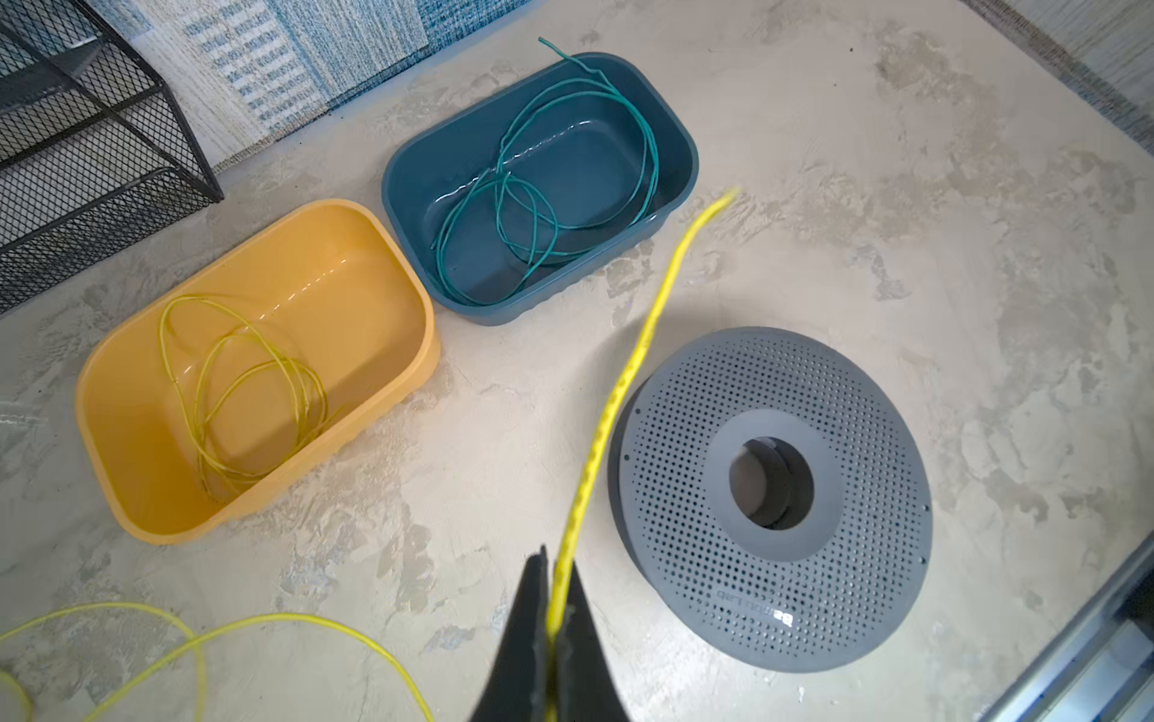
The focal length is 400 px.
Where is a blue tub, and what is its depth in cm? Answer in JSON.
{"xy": [579, 151], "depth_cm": 40.4}
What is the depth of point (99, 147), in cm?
33.7
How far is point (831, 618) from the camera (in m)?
0.242
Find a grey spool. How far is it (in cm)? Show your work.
Location: (791, 577)
Edges: (658, 593), (893, 407)
Size in the image = √((893 - 658)² + (593 - 407)²) = 300 px
Physical size ≈ 19.7 cm
Depth = focal length × physical size / size in the image = 400 × 19.7 / 300 = 26.3 cm
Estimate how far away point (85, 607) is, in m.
0.312
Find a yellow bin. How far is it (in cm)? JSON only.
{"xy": [322, 281], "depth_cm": 37.1}
